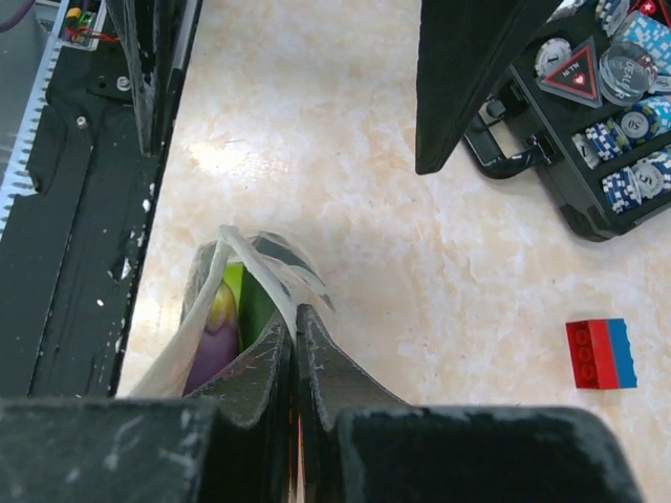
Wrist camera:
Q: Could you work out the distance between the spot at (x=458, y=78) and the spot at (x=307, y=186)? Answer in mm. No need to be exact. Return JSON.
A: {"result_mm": 307}
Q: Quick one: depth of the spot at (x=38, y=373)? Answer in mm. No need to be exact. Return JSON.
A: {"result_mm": 352}
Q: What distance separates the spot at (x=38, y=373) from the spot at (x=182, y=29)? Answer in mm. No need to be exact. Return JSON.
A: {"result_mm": 354}
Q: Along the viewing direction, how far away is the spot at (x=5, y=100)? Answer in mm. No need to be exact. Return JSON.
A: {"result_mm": 397}
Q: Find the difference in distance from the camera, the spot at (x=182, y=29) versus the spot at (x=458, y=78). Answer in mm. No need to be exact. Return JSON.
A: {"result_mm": 312}
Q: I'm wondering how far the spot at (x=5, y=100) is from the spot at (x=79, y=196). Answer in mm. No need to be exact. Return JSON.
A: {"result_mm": 118}
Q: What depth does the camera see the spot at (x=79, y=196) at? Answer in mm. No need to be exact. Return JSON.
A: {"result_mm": 389}
